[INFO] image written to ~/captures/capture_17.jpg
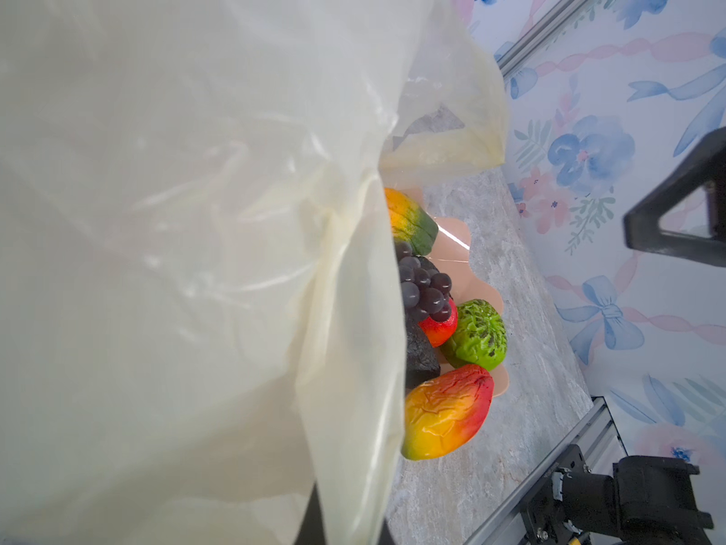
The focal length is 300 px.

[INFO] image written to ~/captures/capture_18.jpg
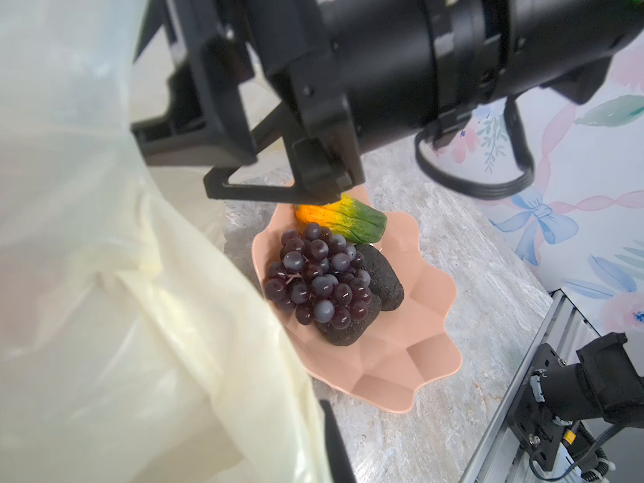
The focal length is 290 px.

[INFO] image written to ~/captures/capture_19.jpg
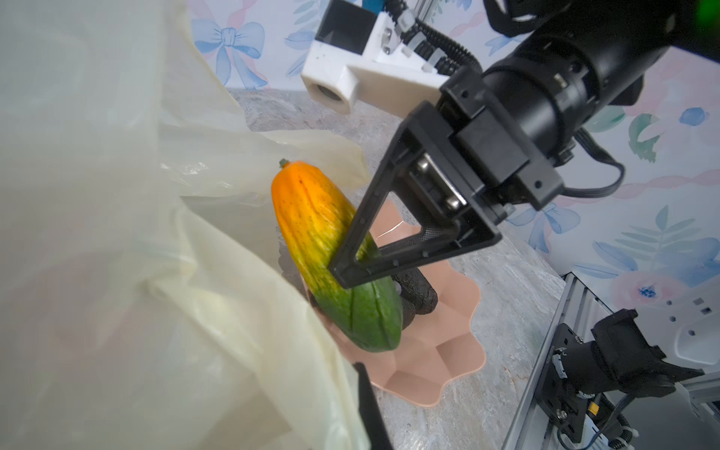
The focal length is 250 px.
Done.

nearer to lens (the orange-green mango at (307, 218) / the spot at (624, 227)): The orange-green mango at (307, 218)
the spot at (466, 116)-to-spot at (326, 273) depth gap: 3.4 centimetres
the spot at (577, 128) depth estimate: 12.8 centimetres
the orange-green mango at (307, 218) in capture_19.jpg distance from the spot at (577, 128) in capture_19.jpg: 14.6 centimetres
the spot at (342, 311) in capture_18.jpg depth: 24.5 centimetres
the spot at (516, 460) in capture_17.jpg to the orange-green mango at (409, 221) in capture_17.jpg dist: 33.6 centimetres
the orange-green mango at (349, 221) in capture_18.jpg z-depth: 33.4 centimetres
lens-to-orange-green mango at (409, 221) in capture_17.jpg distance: 30.7 centimetres
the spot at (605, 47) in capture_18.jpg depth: 9.7 centimetres
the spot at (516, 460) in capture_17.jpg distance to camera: 41.0 centimetres
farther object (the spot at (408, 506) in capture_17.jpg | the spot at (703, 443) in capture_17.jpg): The spot at (703, 443) in capture_17.jpg
